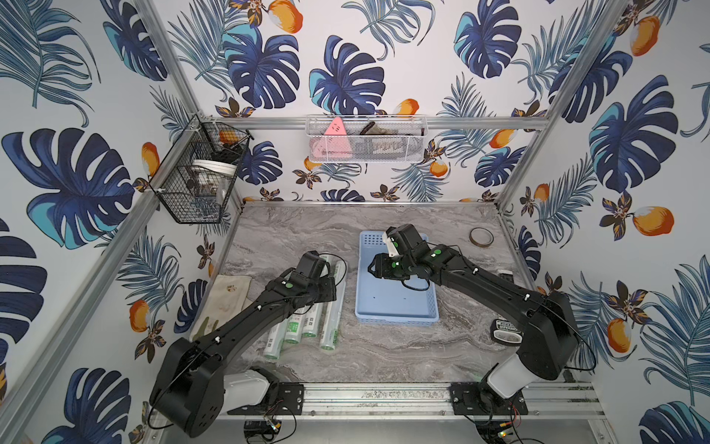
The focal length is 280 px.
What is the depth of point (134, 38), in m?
0.692
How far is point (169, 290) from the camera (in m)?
0.819
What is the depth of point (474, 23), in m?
0.746
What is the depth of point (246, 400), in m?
0.589
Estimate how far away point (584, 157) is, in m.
0.815
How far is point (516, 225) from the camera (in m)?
1.188
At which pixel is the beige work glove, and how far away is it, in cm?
(227, 293), 96.6 cm
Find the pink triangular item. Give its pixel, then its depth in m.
(337, 126), 0.900 m
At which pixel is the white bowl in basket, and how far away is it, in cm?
(223, 167), 81.6 cm
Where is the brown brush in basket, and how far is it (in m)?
(371, 128), 0.923 m
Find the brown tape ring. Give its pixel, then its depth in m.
(476, 243), 1.102 m
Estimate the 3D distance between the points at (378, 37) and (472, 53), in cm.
28.0
